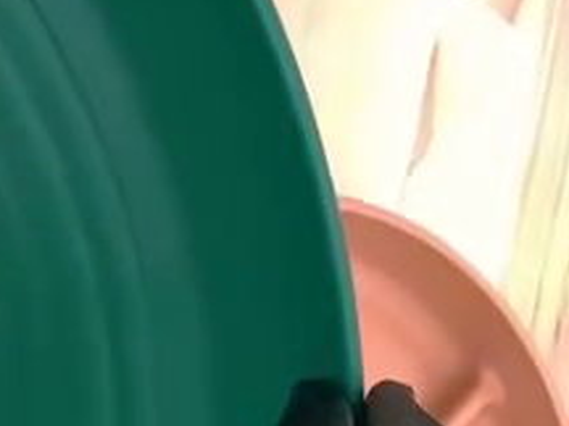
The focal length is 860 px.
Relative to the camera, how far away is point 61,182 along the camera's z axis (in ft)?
0.38

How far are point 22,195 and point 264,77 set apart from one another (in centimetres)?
3.9

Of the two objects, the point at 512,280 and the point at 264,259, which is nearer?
the point at 264,259

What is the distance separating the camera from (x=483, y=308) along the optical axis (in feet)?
0.70

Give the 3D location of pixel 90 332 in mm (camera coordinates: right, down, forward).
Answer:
(-27, 17, 118)

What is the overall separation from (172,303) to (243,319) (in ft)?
0.04

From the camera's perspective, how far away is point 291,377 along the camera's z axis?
11.0 centimetres

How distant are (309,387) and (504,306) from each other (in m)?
0.12

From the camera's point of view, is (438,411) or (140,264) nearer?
(140,264)

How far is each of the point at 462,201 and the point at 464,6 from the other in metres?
0.06

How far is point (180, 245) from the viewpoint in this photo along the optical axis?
114 millimetres

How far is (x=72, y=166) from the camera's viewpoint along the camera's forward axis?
11.5 cm

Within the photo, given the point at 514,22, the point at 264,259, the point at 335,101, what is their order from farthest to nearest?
the point at 514,22 → the point at 335,101 → the point at 264,259

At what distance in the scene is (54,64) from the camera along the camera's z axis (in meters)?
0.11

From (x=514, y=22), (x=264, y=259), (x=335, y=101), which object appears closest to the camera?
(x=264, y=259)

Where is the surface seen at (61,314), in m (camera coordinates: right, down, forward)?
(-0.032, 0.014, 0.118)

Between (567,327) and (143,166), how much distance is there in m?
0.19

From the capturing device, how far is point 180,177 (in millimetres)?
112

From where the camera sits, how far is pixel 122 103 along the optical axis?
0.11 meters

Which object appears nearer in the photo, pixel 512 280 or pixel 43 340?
pixel 43 340

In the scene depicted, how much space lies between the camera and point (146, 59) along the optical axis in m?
0.11

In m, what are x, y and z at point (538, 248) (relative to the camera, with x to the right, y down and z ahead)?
(0.076, 0.011, 0.261)
